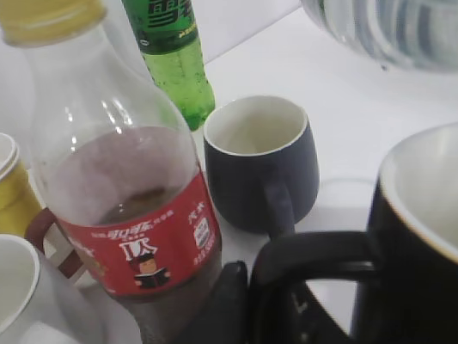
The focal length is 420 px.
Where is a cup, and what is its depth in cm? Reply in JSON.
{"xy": [262, 166], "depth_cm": 28.6}
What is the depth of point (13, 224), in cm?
34.1
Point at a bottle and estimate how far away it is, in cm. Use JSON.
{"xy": [119, 176], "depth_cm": 14.8}
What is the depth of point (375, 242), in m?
0.094
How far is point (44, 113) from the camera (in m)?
0.146
